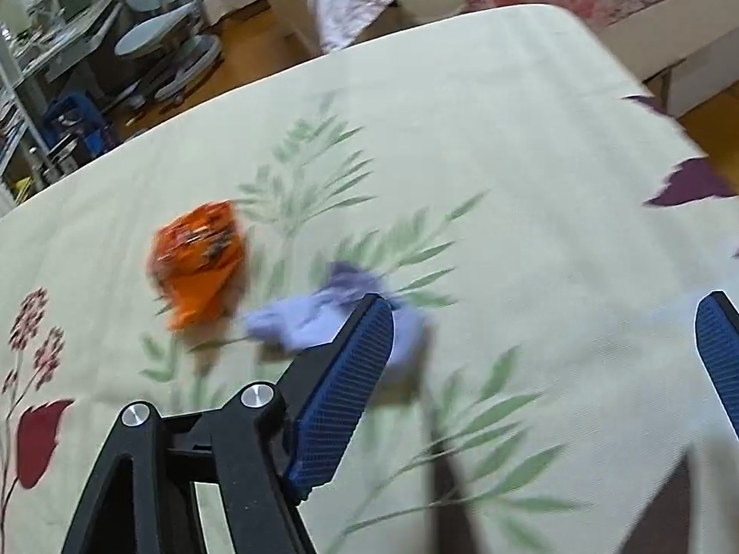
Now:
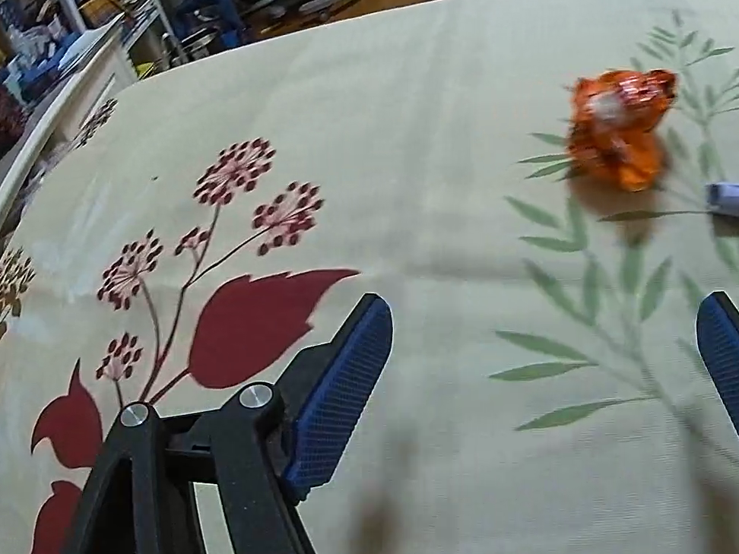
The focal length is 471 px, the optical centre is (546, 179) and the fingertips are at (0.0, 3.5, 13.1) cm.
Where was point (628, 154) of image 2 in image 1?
[177, 299]
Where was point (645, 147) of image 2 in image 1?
[187, 290]
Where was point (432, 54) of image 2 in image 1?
[138, 191]
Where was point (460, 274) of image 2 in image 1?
[114, 401]
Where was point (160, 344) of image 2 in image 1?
[4, 461]
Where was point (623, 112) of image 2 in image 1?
[160, 264]
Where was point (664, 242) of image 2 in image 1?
[222, 371]
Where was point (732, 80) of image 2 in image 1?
[340, 170]
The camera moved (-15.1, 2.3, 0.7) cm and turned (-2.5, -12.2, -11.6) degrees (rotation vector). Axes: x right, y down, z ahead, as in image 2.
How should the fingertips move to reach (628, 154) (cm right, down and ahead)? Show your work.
In image 1: (177, 299)
Lens distortion: too large to triangulate
Depth by eye ~ 16.4 cm
Right of the camera = (x - centre x) * depth / focal length = (628 - 546) * 16.4 / 471 = 2.9 cm
Down from the camera = (y - centre y) * depth / focal length = (154 - 179) * 16.4 / 471 = -0.9 cm
From the fingertips = (right, down, depth) - fingertips = (2.9, -0.9, 16.4) - (0.0, 3.5, 13.1) = (2.9, -4.4, 3.3) cm
Would closing now pinch that exact spot? no
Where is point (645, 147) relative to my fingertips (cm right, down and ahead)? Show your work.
In image 1: (187, 290)
Lens distortion: too large to triangulate
Depth by eye ~ 16.7 cm
Right of the camera = (x - centre x) * depth / focal length = (645 - 546) * 16.7 / 471 = 3.5 cm
Down from the camera = (y - centre y) * depth / focal length = (147 - 179) * 16.7 / 471 = -1.1 cm
From the fingertips = (right, down, depth) - fingertips = (3.5, -1.1, 16.7) - (0.0, 3.5, 13.1) = (3.5, -4.6, 3.6) cm
Would closing now pinch that exact spot? no
